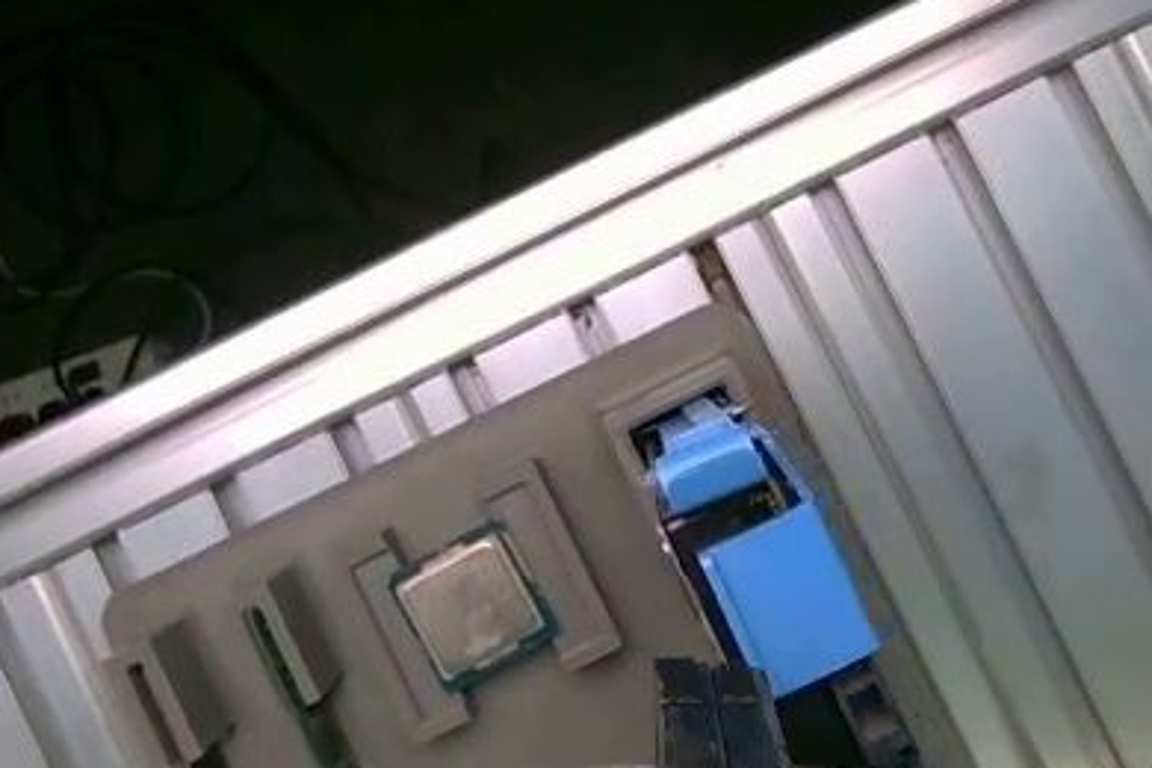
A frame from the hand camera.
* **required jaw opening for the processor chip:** 35 mm
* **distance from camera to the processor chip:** 326 mm
